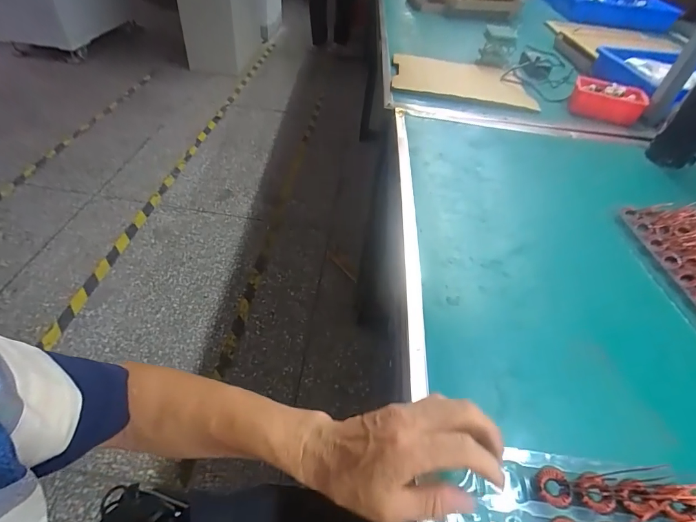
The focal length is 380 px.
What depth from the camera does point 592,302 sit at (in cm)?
48.8

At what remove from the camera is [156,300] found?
1.200m

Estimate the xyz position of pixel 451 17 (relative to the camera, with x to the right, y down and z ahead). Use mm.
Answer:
(397, -938, 1443)

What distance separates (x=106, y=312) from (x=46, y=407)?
3.490ft

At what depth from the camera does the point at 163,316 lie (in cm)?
116.9

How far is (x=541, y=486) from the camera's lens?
0.980ft

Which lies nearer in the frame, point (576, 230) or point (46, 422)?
point (46, 422)

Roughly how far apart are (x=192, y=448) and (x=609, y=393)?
0.407 meters

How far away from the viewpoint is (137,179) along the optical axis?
1531 mm

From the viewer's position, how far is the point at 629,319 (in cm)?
47.2

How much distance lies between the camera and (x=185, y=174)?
1.602 m

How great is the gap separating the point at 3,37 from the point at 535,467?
8.855 feet

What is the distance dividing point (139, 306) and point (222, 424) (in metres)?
1.028

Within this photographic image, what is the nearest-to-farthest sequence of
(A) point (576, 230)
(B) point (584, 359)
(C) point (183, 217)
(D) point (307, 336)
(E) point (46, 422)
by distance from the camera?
(E) point (46, 422) → (B) point (584, 359) → (A) point (576, 230) → (D) point (307, 336) → (C) point (183, 217)

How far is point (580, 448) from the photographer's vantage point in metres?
0.335

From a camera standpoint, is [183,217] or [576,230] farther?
[183,217]

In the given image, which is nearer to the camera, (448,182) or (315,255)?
(448,182)

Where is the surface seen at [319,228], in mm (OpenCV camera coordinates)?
(-122, -140, 1598)

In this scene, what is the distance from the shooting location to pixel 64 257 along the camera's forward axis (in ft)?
4.214

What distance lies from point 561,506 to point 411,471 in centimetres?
14.2

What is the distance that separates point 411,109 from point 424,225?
0.379m

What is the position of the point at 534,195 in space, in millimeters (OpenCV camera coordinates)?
(303, -107, 610)

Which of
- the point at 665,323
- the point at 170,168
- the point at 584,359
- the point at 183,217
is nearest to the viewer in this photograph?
the point at 584,359
